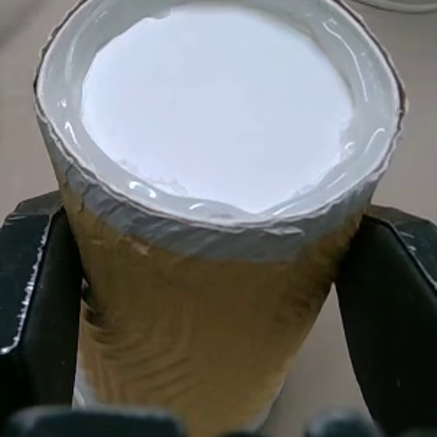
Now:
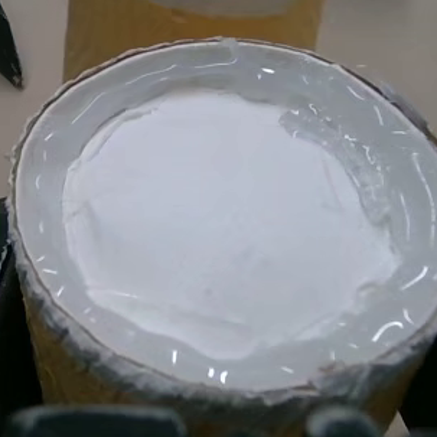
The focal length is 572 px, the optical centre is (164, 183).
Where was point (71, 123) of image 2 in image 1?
moved
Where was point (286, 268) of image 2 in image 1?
out of view
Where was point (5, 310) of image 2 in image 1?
on the gripper
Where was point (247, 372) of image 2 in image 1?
out of view
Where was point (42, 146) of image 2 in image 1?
moved
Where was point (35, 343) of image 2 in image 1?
on the gripper
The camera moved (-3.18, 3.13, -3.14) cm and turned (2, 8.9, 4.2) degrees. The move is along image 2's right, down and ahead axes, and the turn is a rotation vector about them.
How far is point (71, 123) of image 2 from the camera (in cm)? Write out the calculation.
In image 1: it moved, so can't triangulate
Depth ≈ 7.0 cm
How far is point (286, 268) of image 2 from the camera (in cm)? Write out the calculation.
In image 1: out of view, so can't triangulate
Depth ≈ 6.1 cm
